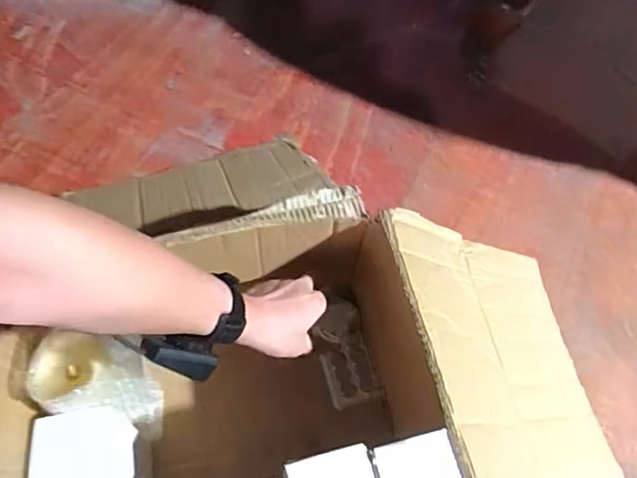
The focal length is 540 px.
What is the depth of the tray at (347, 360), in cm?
72.1
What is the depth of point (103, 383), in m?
0.56
